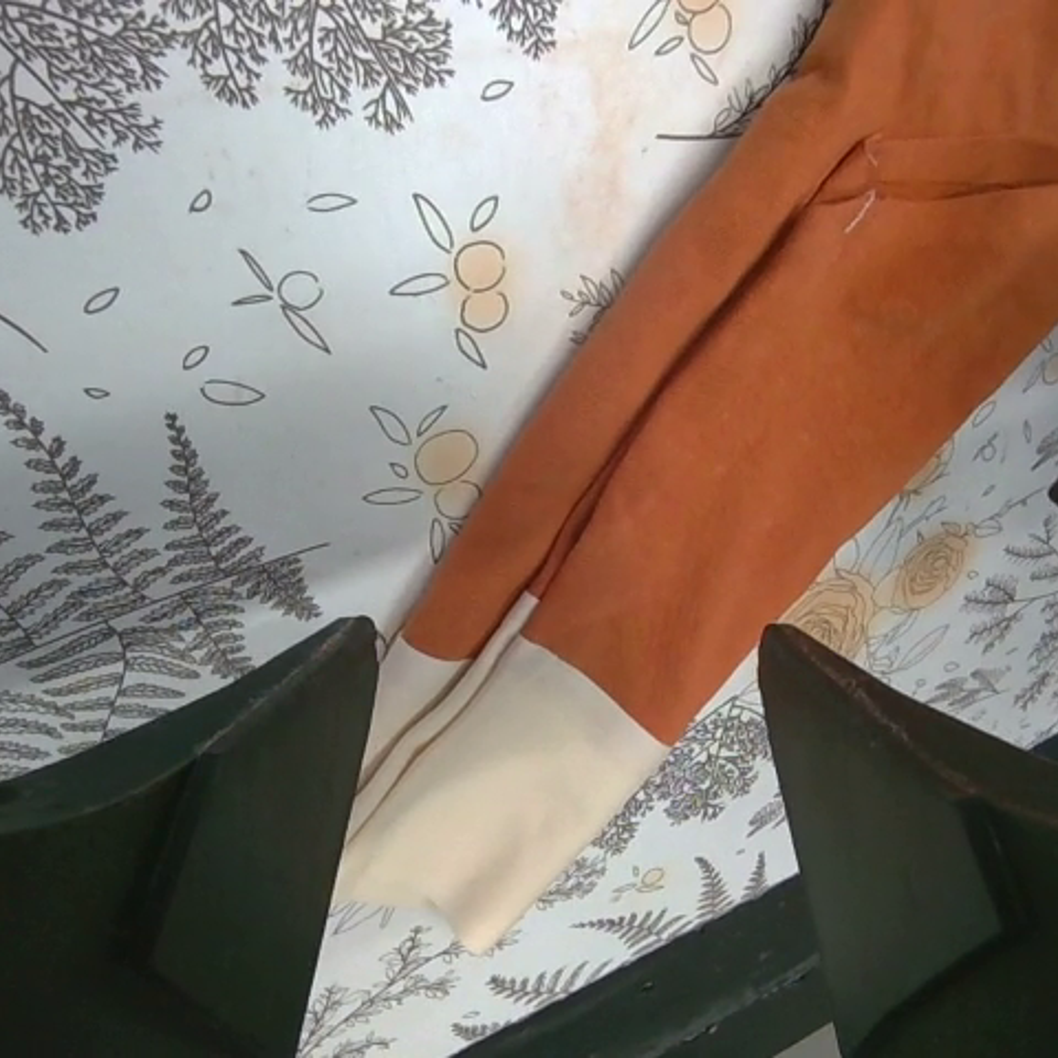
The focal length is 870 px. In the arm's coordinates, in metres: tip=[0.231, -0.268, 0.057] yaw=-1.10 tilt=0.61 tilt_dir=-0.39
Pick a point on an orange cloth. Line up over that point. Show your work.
Orange cloth: at (959, 159)
Where the gripper would land: (494, 560)
Gap right in the picture ≈ 0.100 m
Gap up in the picture ≈ 0.071 m
Picture right, in the arm's axes = (cos(yaw), sin(yaw)) = (cos(-1.10), sin(-1.10)) = (0.454, -0.891)
Picture up, in the arm's axes = (-sin(yaw), cos(yaw)) = (0.891, 0.454)
Move = gap right · picture right + gap up · picture up = 0.100 · (0.454, -0.891) + 0.071 · (0.891, 0.454) = (0.109, -0.057) m
Goal = tip + move = (0.231, -0.268) + (0.109, -0.057) = (0.340, -0.325) m
Distance to move = √(0.109² + (-0.057)²) = 0.123 m
Lined up before moving (within 0.02 m)? 0.123 ≥ 0.02, so no
